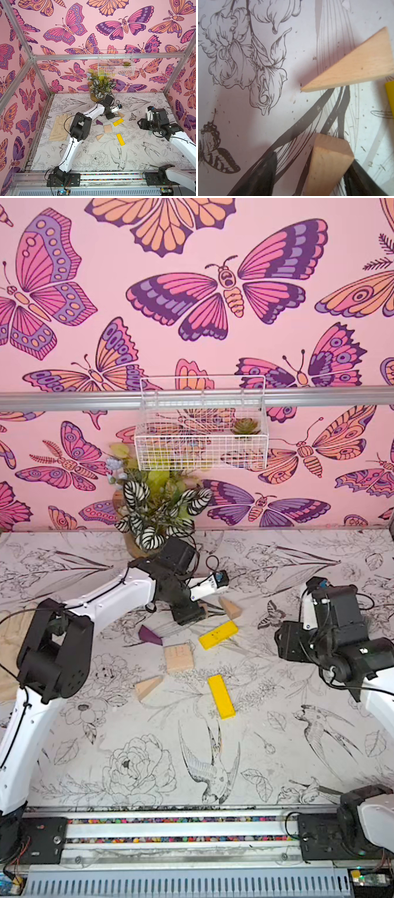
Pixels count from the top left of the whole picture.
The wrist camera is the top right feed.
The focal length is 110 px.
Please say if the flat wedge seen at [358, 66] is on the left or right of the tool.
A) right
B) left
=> A
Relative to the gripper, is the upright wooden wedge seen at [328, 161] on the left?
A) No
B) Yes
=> A
